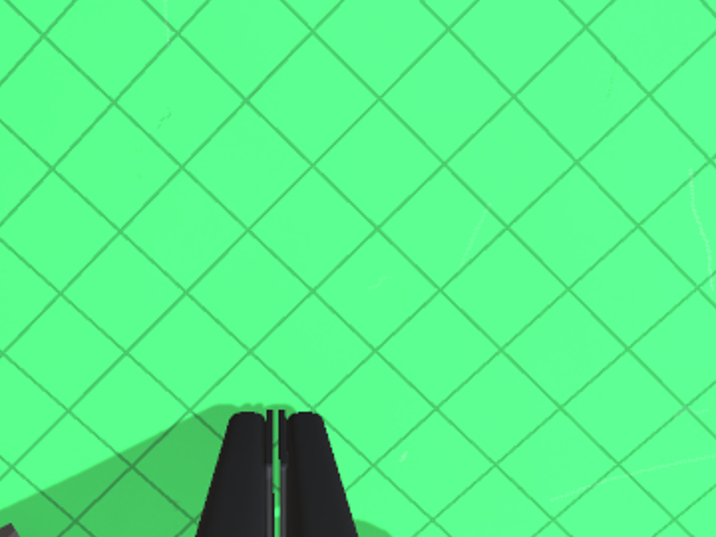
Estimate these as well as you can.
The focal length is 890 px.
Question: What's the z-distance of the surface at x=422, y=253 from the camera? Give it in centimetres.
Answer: The camera is 15.5 cm from the surface at x=422, y=253.

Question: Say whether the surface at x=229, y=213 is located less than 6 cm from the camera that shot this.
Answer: No.

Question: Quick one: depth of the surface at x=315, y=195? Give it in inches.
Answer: 5.9 in, roughly.

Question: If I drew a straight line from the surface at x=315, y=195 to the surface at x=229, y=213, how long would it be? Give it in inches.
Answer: The distance is about 0.6 in.

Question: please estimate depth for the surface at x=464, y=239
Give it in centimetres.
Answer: It's about 15.5 cm away.

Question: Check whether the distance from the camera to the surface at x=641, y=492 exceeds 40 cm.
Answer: No.

